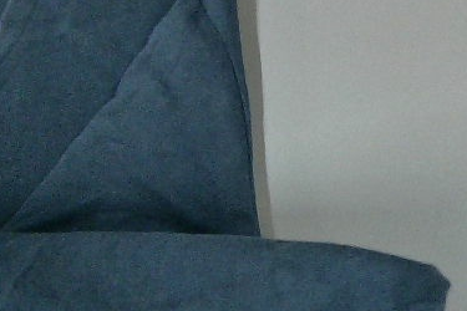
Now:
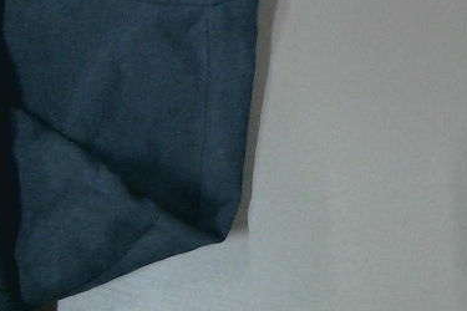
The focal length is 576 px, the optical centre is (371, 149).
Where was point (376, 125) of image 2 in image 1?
[299, 137]
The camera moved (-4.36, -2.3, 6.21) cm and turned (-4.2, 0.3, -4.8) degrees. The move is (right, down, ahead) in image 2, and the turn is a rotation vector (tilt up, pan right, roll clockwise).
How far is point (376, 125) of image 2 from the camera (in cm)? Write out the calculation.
Same point in image 1: (299, 137)
Lens distortion: small
Without the rotation = (299, 137) rotated by (4.2, -0.3, 4.8) degrees = (299, 88)
Parallax in x = 299 − 376 = -77 px
Pixels from centre = 299 − 371 = -72 px
Depth = (focal length × move right − pixels from centre × move ahead) / parallax = (576 × (-4.36) − (-72) × 6.21) / (-77) = (-2511.36 − (-447.12)) / (-77) = -2064.24 / (-77) = 26.8 cm
